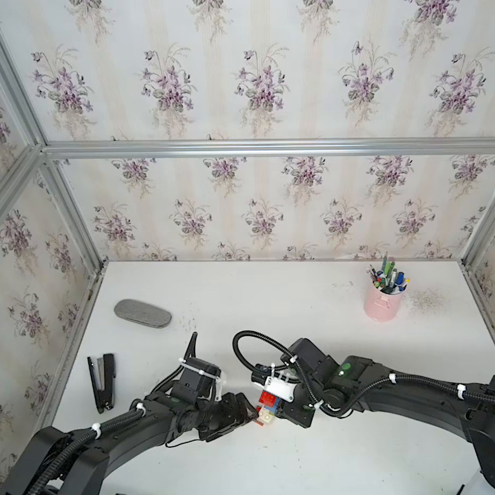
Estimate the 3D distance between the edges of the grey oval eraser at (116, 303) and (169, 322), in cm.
16.6
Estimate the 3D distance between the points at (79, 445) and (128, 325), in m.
0.62
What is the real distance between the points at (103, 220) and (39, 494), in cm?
89.1
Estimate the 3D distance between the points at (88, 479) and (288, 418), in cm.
38.7
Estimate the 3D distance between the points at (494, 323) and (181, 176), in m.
0.97
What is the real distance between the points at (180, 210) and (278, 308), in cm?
39.7
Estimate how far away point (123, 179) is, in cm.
104.3
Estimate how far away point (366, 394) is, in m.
0.58
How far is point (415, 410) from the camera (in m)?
0.54
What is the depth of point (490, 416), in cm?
45.6
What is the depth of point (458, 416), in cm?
48.1
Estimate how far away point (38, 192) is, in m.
0.97
